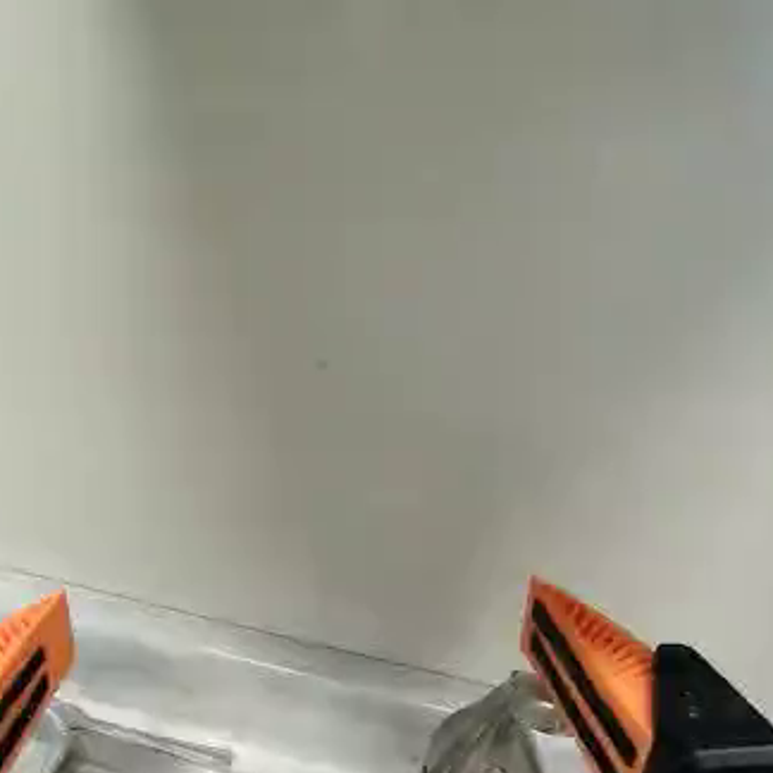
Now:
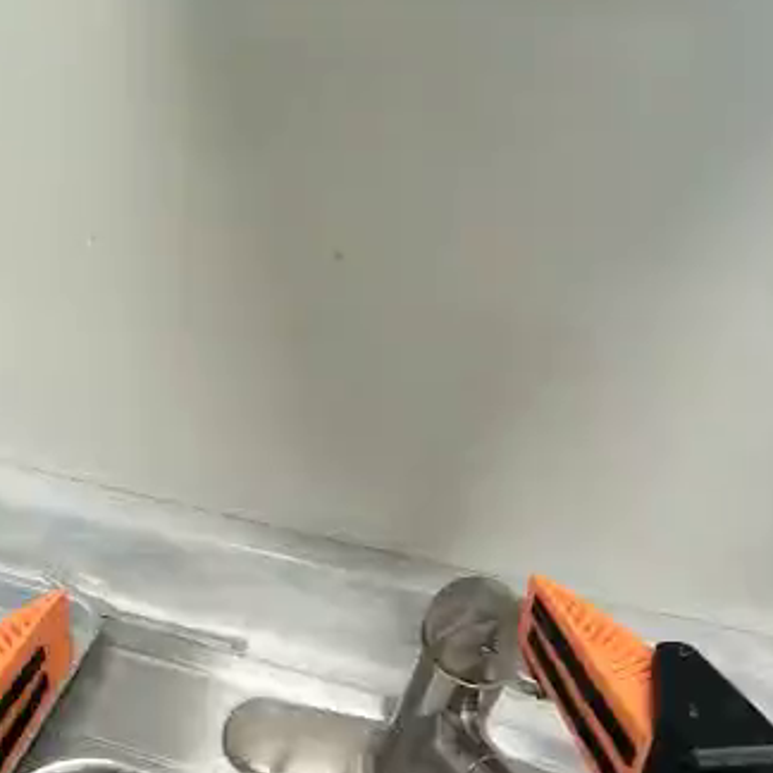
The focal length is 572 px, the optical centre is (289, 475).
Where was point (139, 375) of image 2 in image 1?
[115, 478]
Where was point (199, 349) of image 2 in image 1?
[178, 454]
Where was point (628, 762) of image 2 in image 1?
on the gripper
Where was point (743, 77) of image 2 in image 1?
[754, 197]
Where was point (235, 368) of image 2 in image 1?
[216, 474]
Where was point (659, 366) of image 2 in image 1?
[672, 482]
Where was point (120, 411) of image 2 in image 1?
[95, 513]
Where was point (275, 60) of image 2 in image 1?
[254, 174]
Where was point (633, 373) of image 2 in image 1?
[643, 489]
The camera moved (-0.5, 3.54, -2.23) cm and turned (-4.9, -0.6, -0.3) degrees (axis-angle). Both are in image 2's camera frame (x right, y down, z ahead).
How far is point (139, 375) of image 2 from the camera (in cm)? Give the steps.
Match in image 1: (115, 478)
Lens distortion: small
Without the rotation = (115, 478) rotated by (4.9, 0.6, 0.3) degrees = (121, 428)
Shift in y = 428 - 375 = 53 px
Pixels from centre = 428 - 475 = -47 px
Depth = (focal length × move down - pixels from centre × move ahead) / shift = (572 × 3.54 - (-47) × (-2.23)) / 53 = (2024.88 - 104.81) / 53 = 1920.07 / 53 = 36.2 cm
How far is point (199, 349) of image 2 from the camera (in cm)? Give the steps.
Match in image 1: (178, 454)
Lens distortion: small
Without the rotation = (178, 454) rotated by (4.9, 0.6, 0.3) degrees = (184, 404)
Shift in y = 404 - 349 = 55 px
Pixels from centre = 404 - 475 = -71 px
Depth = (focal length × move down - pixels from centre × move ahead) / shift = (572 × 3.54 - (-71) × (-2.23)) / 55 = (2024.88 - 158.33) / 55 = 1866.55 / 55 = 33.9 cm
